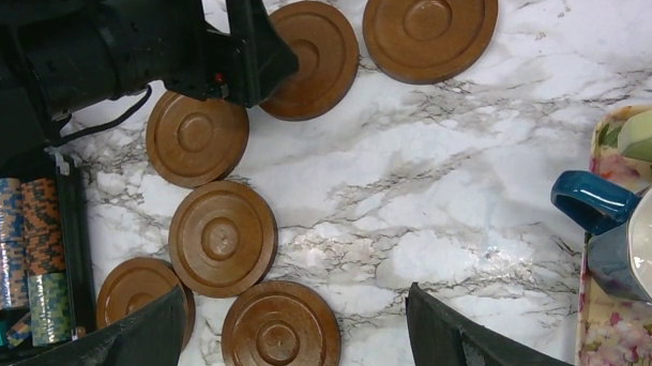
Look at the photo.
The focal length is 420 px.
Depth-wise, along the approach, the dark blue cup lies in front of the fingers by 73 millimeters.
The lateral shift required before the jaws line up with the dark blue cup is 167 millimeters to the right.
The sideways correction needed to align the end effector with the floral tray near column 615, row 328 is 226 millimeters to the right.
